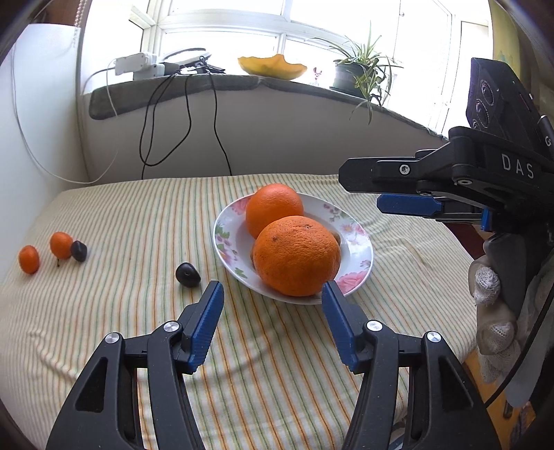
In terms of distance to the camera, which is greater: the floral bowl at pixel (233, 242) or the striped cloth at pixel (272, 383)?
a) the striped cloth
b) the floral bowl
b
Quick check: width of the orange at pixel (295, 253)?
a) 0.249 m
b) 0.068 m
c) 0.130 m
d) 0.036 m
b
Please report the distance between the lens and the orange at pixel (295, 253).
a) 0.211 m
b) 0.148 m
b
